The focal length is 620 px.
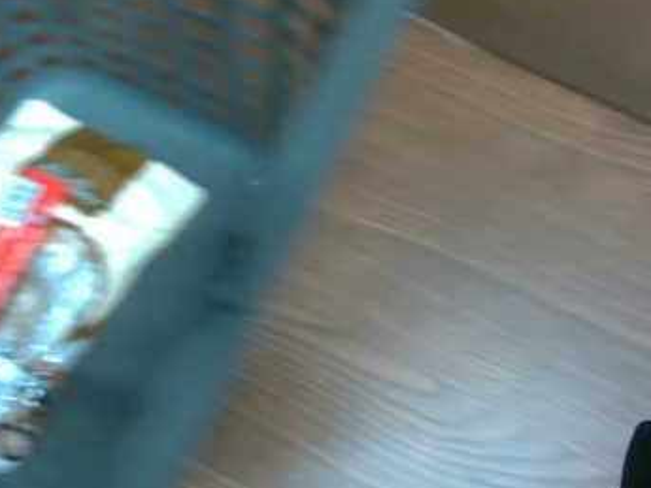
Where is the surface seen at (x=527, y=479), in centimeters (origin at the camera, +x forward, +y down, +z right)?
(42.0, 15.9, 13.5)

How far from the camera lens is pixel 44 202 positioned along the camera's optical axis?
39.2 cm

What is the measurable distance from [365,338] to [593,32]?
273mm

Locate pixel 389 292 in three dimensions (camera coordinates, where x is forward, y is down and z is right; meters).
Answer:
(0.450, 0.036, 0.046)

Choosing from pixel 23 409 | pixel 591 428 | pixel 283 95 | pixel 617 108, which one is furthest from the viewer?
pixel 617 108

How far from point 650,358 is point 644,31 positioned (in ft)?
0.743

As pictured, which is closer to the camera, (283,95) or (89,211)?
(283,95)

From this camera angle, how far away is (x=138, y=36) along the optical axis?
0.363 metres

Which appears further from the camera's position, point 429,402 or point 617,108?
point 617,108

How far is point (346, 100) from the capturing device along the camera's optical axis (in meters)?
0.181

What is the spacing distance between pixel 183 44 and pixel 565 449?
0.361 meters

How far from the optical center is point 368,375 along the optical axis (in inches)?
17.09

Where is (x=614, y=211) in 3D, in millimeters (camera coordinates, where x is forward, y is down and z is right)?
(473, -24, 216)

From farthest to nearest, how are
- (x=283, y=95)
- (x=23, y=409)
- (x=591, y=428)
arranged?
(x=591, y=428)
(x=23, y=409)
(x=283, y=95)

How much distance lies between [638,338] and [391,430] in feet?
0.620

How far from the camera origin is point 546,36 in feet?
1.547

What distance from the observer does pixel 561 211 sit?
47.1cm

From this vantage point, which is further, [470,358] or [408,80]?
[408,80]

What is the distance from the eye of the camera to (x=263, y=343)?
437 millimetres

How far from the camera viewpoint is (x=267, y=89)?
35.1 cm

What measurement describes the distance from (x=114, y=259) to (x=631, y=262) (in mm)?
370

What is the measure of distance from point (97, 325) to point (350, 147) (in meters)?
0.228

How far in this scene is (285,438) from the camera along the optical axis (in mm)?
421
